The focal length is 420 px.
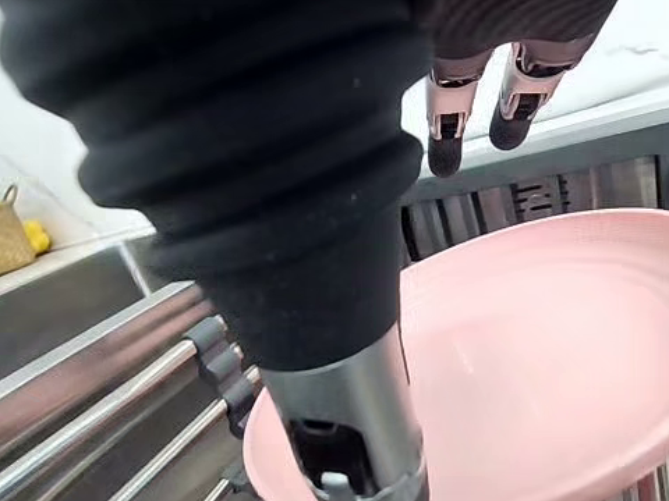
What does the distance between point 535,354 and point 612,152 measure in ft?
0.541

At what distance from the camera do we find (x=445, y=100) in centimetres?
16.8

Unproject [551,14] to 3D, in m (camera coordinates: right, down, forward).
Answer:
(0.044, -0.047, 0.088)

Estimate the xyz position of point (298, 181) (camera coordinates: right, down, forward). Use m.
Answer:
(-0.004, -0.008, 0.052)

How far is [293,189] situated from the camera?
52 millimetres

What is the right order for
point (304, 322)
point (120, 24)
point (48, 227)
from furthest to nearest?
point (48, 227), point (304, 322), point (120, 24)

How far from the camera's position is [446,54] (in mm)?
104

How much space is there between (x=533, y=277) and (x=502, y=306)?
2.2cm

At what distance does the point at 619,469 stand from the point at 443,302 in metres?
0.169

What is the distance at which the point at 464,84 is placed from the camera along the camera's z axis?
156 millimetres

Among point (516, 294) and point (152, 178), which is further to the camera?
point (516, 294)

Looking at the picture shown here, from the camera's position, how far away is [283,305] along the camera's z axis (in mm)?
61

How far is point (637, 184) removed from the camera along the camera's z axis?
262 millimetres

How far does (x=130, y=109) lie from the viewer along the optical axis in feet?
0.154

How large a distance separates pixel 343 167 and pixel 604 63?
0.406m

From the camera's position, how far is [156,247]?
58mm

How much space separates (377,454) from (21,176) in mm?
873

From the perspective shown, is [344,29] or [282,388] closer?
[344,29]

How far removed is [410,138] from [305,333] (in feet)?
0.105

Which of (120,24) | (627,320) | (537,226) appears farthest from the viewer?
(537,226)

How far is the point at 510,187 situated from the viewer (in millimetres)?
305

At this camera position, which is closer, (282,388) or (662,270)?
(282,388)

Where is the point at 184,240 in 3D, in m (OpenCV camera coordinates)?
(-0.019, -0.001, 0.055)
